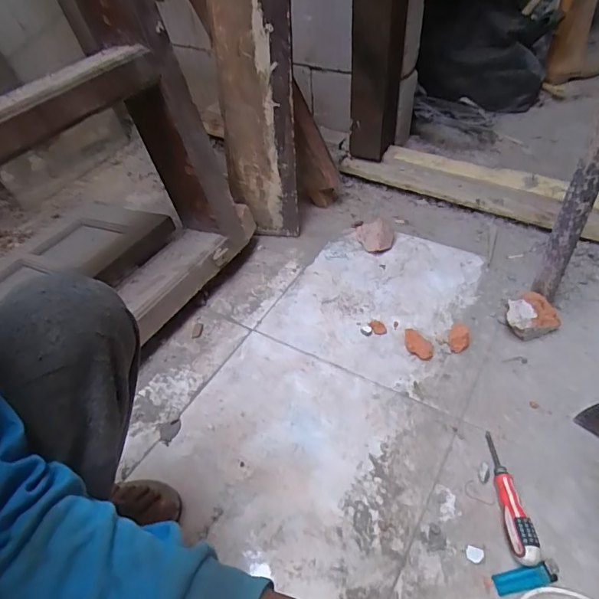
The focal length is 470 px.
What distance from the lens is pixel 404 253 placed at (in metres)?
1.003

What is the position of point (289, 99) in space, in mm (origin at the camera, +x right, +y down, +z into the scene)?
(-20, -389, 918)

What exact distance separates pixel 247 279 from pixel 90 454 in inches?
24.87

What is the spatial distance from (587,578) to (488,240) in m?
0.651

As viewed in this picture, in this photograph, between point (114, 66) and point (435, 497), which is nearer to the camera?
point (435, 497)

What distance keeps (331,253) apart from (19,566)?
81.5 cm

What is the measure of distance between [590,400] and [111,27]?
0.965 metres

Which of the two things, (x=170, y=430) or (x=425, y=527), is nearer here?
(x=425, y=527)

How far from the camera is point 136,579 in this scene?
0.311m

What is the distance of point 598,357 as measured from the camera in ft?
2.613

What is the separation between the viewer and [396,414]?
0.749m

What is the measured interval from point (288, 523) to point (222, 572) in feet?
1.125

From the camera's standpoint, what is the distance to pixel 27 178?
191.3 cm

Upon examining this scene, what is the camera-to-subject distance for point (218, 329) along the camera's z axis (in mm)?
906

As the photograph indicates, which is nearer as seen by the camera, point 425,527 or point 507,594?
point 507,594

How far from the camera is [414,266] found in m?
0.981

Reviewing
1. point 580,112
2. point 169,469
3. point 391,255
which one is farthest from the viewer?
point 580,112

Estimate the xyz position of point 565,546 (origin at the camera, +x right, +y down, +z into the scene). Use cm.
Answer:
(34.0, 31.5, 60.3)

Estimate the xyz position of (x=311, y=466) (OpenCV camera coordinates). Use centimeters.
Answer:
(1.8, 24.8, 69.9)

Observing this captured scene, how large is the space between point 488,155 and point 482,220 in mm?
277

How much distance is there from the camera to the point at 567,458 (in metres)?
0.684

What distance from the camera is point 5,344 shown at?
35.5 cm

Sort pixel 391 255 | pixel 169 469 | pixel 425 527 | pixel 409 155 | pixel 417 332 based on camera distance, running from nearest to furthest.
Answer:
pixel 425 527
pixel 169 469
pixel 417 332
pixel 391 255
pixel 409 155
